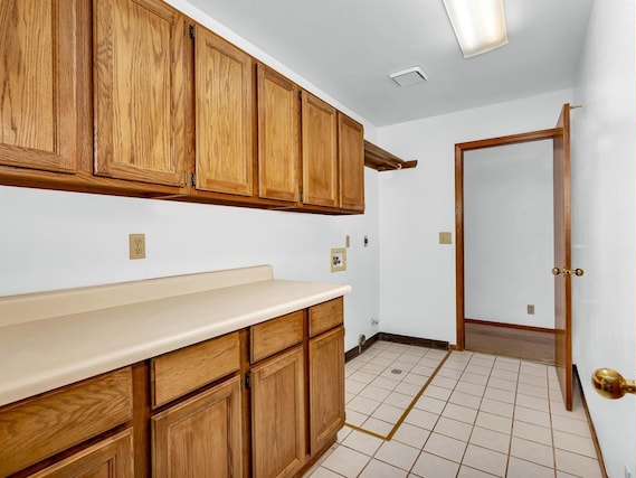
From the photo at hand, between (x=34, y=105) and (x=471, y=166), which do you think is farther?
(x=471, y=166)

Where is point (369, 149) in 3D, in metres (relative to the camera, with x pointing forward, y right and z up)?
(3.00, 0.46, 0.80)

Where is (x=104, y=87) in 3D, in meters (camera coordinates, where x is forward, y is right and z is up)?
(1.17, -0.74, 0.52)

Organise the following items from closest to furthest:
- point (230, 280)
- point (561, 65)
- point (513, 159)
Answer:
point (230, 280)
point (561, 65)
point (513, 159)

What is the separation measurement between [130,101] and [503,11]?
6.44 feet

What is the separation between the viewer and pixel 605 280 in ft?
5.08

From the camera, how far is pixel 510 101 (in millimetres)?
3086

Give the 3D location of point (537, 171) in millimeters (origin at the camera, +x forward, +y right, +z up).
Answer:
(3927, 2581, 790)

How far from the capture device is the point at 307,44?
2.18 m

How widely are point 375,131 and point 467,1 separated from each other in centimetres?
200

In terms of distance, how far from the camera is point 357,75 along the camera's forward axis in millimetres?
2595

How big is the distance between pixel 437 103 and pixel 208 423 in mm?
3099

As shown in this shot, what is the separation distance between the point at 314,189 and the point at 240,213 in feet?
1.61

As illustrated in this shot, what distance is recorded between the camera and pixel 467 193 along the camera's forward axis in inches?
173

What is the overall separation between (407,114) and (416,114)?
3.6 inches

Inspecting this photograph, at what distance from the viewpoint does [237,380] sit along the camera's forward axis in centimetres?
129

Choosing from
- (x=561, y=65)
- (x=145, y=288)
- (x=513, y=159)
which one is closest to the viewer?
(x=145, y=288)

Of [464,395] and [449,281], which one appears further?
[449,281]

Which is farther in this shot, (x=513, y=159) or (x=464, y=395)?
(x=513, y=159)

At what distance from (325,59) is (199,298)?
184 centimetres

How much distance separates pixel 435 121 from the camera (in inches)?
135

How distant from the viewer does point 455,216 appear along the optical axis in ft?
10.9

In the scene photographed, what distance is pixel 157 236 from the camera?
166cm
